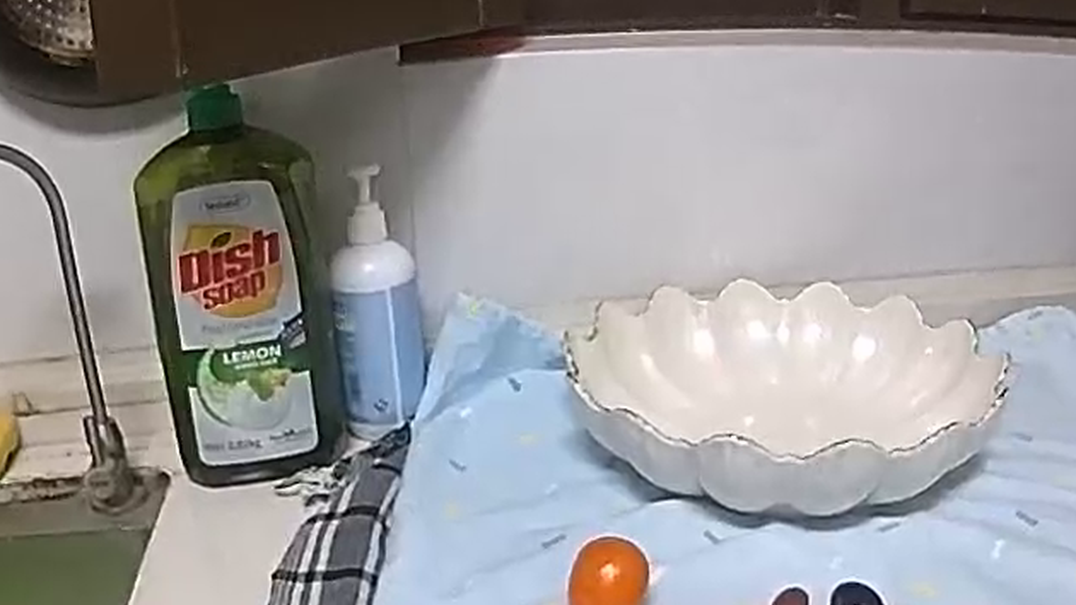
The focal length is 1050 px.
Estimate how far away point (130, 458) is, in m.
0.73
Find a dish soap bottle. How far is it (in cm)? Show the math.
Position in the image: (250, 349)
Opposite edges: (153, 293), (314, 271)
Size in the image = √((314 − 153)² + (293 − 271)²) = 162 px
Physical size ≈ 10.1 cm
Distance = focal length × physical size ÷ size in the image = 1050 × 10.1 ÷ 162 = 65.5 cm
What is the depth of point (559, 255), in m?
0.76
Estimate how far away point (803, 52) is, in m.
0.71
